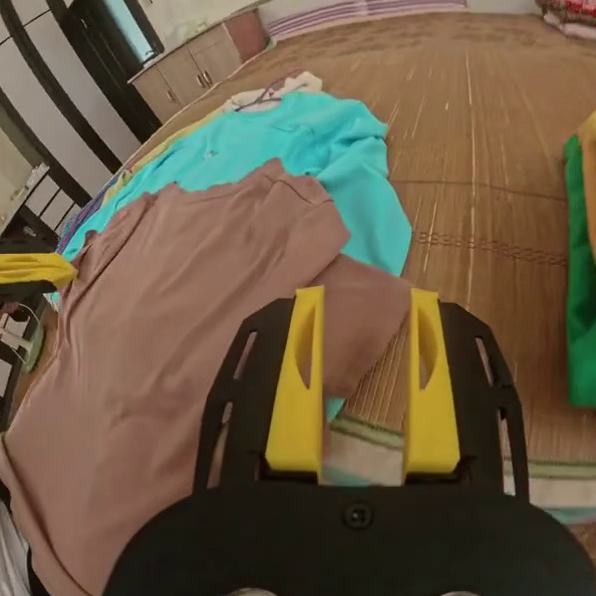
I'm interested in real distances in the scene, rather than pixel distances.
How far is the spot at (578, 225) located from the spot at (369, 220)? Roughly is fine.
about 20 cm
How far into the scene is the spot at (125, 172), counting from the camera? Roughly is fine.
about 65 cm
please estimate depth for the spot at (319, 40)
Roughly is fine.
about 107 cm
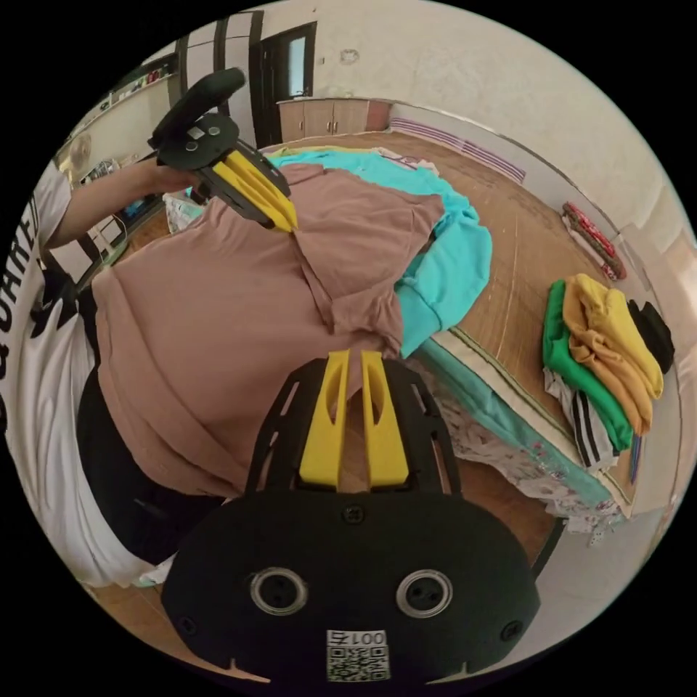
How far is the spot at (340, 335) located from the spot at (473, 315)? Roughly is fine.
about 20 cm
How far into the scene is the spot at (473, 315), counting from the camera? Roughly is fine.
about 27 cm
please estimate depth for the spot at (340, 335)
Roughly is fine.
about 22 cm
